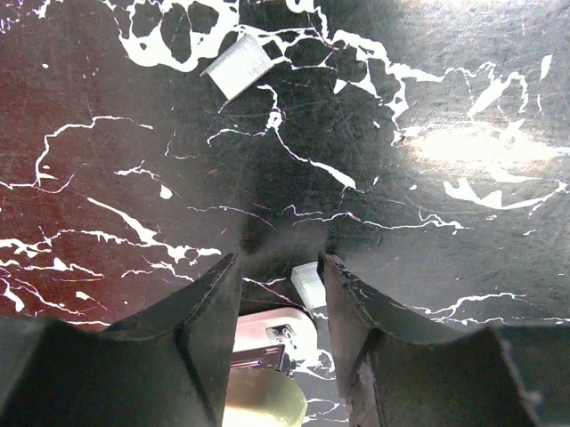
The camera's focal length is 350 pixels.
depth reading for the surface at <134, 165>	14.5 cm
farther object (the surface at <69, 129> | the surface at <51, 371>)	The surface at <69, 129>
camera proximity the surface at <295, 328> vs the surface at <338, 124>	The surface at <338, 124>
depth of the surface at <245, 181>	14.0 cm
